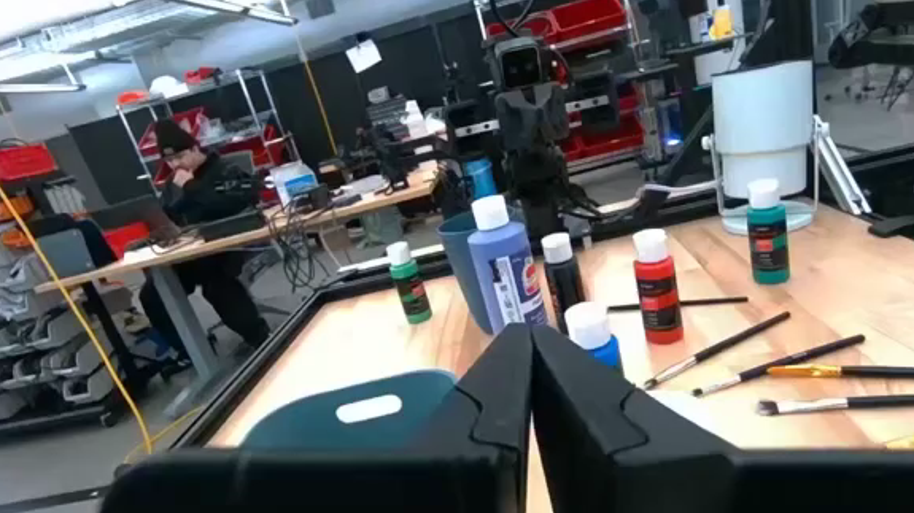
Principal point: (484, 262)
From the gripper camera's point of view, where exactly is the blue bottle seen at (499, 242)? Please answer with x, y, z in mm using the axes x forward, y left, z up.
(413, -12, 16)
